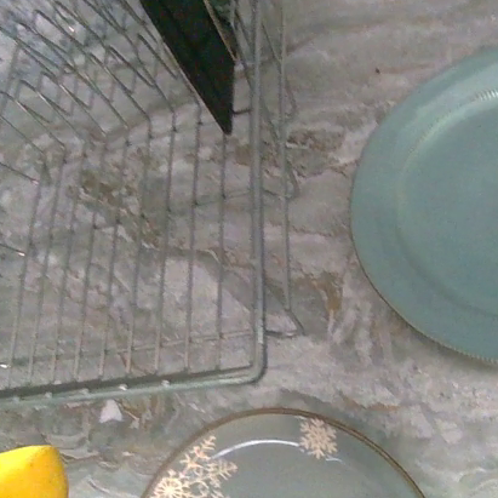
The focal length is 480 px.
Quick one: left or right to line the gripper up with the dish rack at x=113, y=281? Left.
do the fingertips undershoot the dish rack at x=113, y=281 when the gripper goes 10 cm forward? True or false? True.
